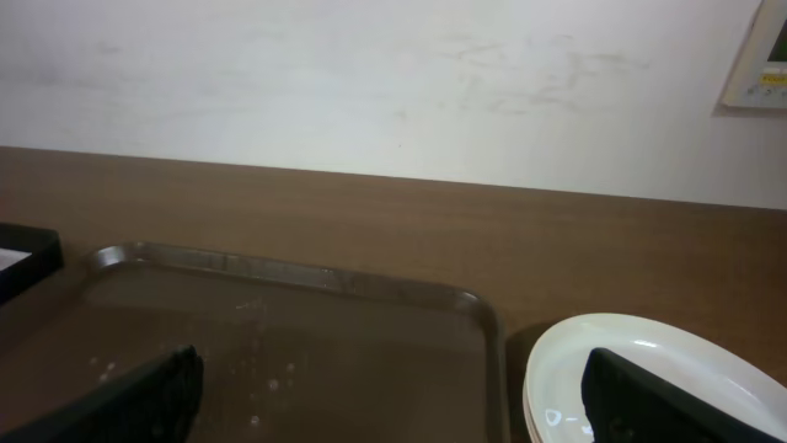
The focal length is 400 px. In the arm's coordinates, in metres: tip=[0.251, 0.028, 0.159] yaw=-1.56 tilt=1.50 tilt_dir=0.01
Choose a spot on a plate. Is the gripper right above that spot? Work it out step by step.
Plate: pixel (679, 356)
Spot straight below the gripper: below the image
Gap right in the image ≈ 0.227 m
Gap up in the image ≈ 0.155 m
Image right, in the arm's axes = (cos(yaw), sin(yaw)) = (cos(-1.56), sin(-1.56)) = (0.011, -1.000)
Image up, in the arm's axes = (-sin(yaw), cos(yaw)) = (1.000, 0.011)
Move = gap right × image right + gap up × image up = 0.227 × (0.011, -1.000) + 0.155 × (1.000, 0.011) = (0.157, -0.225) m
New position = tip + move = (0.251, 0.028) + (0.157, -0.225) = (0.408, -0.197) m
Distance to move = √(0.157² + (-0.225)²) = 0.274 m
Lined up (within 0.02 m)? 0.274 ≥ 0.02, so no
